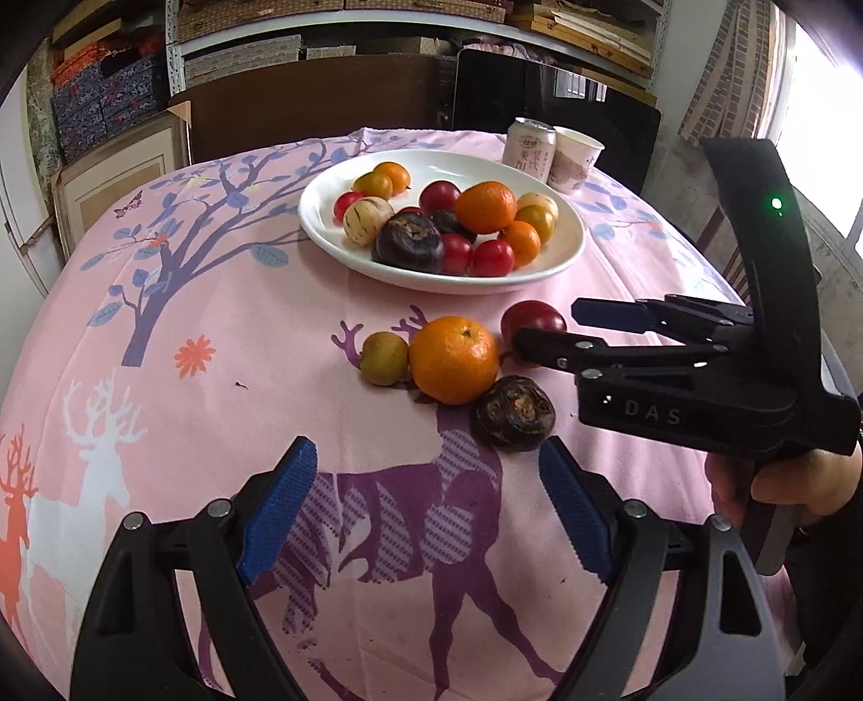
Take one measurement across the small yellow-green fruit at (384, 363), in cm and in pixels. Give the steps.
Physical span ≈ 2.9 cm
Edge pixels: (384, 331), (384, 386)
Span in pixels = 386 - 331 = 55 px
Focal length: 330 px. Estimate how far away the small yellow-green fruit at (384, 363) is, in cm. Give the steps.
Depth = focal length * physical span / span in pixels = 330 * 2.9 / 55 = 17.4 cm
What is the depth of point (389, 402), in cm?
17.9
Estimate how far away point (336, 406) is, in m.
0.17
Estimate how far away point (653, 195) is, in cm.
120.1
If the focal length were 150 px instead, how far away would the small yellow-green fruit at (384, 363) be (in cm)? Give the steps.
Depth = focal length * physical span / span in pixels = 150 * 2.9 / 55 = 7.9 cm
